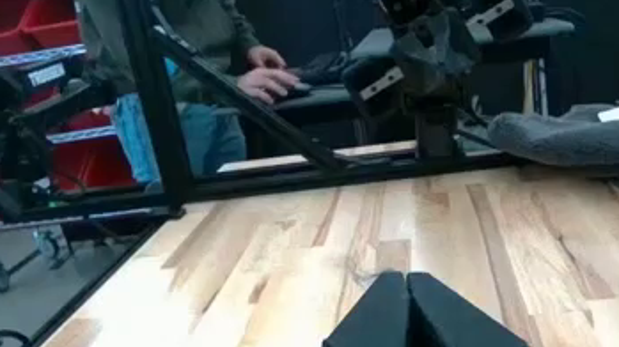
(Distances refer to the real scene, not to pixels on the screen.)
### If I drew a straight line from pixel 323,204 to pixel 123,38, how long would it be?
12.9 in

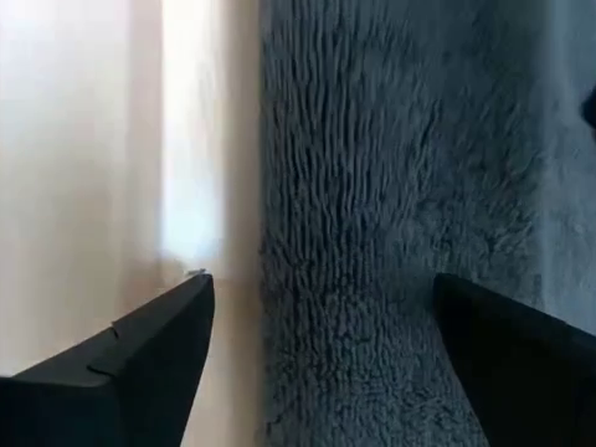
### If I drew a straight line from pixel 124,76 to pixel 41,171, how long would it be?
1.5 in

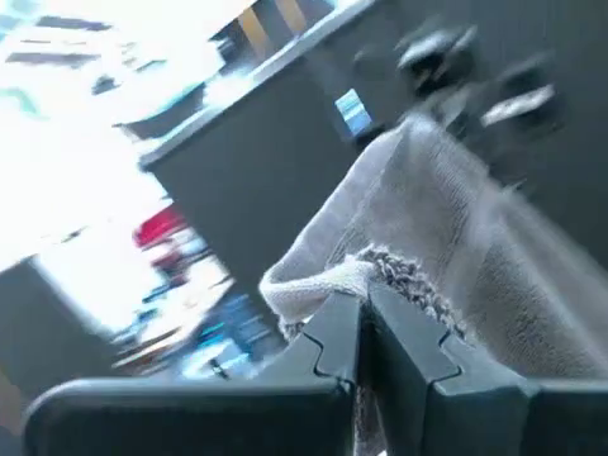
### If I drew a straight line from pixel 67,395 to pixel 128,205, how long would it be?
103.8 in

